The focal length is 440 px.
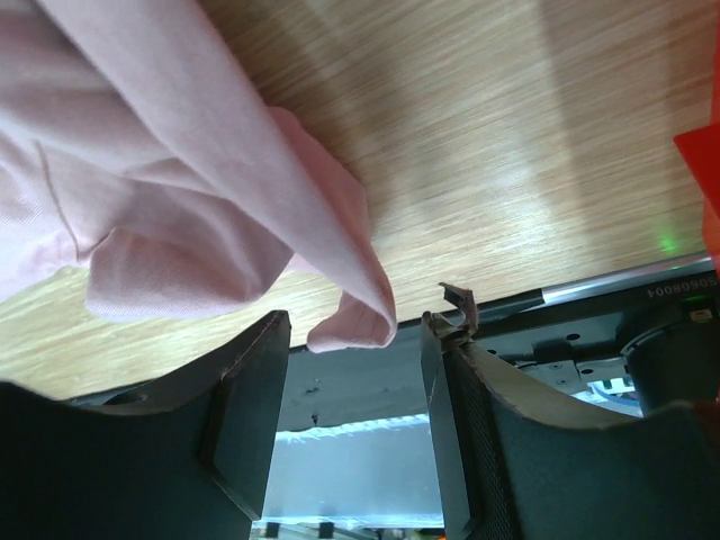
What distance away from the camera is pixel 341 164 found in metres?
0.15

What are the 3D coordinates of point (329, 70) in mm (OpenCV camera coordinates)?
(-9, -58, 127)

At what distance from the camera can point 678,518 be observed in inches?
1.41

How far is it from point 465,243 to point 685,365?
0.320 feet

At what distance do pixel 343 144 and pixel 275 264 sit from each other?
47mm

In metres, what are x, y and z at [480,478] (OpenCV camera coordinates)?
(0.022, 0.038, 0.079)

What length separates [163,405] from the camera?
0.227 ft

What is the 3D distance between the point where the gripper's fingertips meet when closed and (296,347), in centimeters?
12.0

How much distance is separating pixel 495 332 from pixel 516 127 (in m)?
0.11

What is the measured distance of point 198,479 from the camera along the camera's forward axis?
0.07 meters

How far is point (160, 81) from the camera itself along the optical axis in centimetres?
10.9

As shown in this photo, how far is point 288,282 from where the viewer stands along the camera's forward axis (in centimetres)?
21.1

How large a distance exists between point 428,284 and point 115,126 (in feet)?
0.45

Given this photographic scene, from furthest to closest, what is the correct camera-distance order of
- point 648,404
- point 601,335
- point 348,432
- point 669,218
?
point 348,432
point 601,335
point 648,404
point 669,218

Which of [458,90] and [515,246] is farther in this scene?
[515,246]

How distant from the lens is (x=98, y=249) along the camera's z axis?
14.1 cm

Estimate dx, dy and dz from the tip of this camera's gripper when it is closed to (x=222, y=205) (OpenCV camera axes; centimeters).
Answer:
(-4.5, -4.0, 0.1)

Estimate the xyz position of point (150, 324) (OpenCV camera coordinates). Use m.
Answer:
(-0.122, 0.032, 0.254)

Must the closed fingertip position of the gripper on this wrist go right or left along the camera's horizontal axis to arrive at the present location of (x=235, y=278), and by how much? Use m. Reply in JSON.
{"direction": "left", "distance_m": 0.041}

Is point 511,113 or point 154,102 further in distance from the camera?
point 511,113

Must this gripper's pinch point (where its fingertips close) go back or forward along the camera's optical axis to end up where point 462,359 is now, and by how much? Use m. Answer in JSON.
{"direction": "back", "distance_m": 0.048}

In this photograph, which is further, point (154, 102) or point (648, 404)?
point (648, 404)

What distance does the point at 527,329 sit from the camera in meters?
0.21

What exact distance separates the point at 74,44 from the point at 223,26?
0.125ft

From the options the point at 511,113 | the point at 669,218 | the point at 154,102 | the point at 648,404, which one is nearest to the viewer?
the point at 154,102

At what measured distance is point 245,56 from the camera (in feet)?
0.41

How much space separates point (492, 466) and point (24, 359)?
0.35 m
